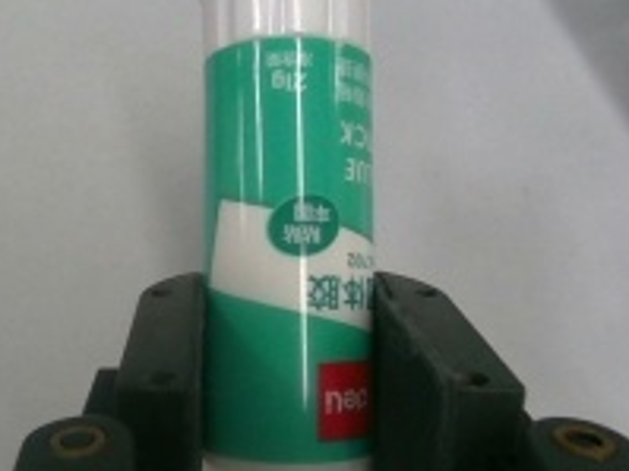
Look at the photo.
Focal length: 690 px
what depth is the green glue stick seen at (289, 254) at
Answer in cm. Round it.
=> ~8 centimetres
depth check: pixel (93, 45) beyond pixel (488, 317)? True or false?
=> True
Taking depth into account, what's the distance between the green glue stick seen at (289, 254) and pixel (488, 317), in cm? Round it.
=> ~9 centimetres
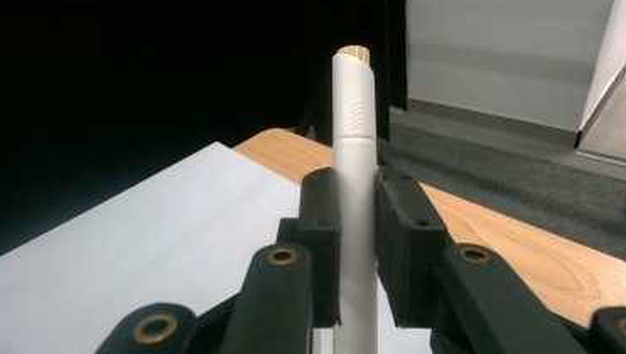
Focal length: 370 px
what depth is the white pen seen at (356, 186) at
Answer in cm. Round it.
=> ~10 centimetres
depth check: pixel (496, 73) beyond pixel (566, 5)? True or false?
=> True
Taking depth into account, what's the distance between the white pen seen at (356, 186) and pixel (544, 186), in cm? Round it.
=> ~138 centimetres
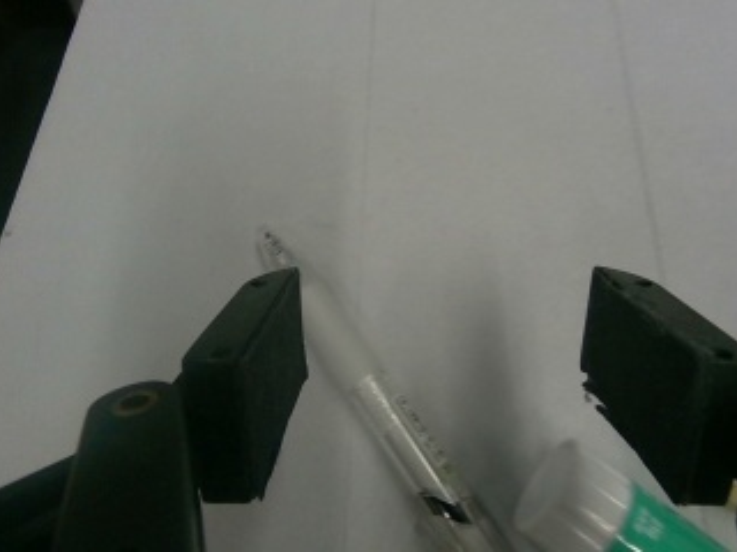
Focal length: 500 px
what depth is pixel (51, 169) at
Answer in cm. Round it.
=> ~16 centimetres
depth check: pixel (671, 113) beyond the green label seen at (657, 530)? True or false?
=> True
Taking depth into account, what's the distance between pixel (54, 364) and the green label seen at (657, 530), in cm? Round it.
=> ~16 centimetres
